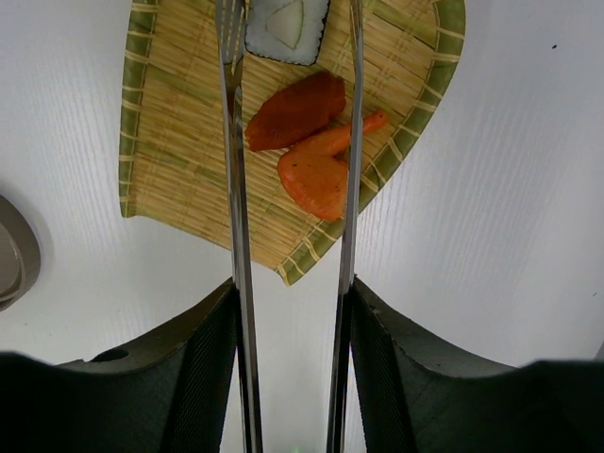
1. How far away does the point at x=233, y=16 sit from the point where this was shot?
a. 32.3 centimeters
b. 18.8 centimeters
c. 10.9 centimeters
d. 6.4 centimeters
b
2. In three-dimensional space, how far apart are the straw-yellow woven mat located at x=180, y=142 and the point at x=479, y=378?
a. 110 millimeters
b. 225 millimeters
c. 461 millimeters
b
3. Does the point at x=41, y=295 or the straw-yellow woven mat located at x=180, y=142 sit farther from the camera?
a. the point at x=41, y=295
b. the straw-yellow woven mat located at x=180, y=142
a
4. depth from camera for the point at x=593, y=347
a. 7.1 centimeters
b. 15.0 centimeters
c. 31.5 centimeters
c
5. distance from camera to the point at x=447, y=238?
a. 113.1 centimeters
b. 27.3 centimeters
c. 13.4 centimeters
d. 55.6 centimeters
b
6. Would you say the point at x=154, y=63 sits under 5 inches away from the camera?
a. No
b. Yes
a
